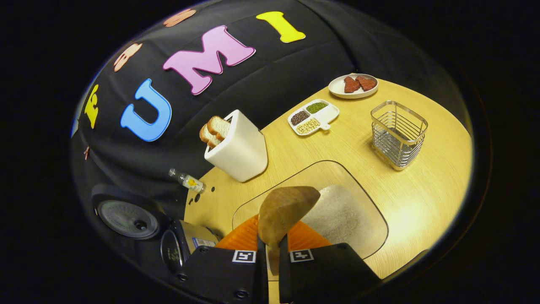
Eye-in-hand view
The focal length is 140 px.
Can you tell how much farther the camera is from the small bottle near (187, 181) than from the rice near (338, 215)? 296 millimeters
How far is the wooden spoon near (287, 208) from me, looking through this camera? 84 millimeters
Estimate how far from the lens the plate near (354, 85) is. 387 millimeters
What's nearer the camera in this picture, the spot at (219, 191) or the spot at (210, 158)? The spot at (210, 158)
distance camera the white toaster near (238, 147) 333 millimeters
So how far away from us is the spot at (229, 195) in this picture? 440 millimeters
